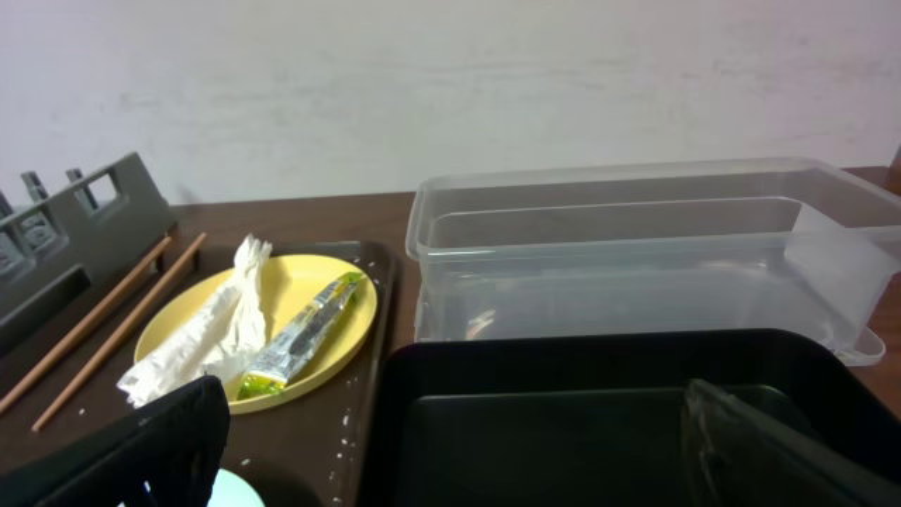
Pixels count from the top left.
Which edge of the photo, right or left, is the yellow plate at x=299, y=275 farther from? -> Right.
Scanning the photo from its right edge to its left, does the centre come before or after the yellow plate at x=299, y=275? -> Before.
